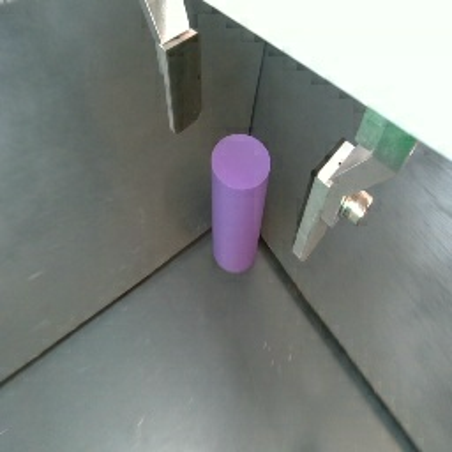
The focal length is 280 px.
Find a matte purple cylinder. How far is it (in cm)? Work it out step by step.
Pixel: (241, 163)
Endpoints: (212, 203), (263, 203)
Size in the image = 263 − 212 = 51 px
Physical size ≈ 4.5 cm
Depth = focal length × physical size ÷ size in the image = 280 × 4.5 ÷ 51 = 24.7 cm
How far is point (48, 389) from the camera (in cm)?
24.2
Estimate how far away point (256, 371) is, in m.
0.253
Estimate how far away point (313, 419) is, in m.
0.236
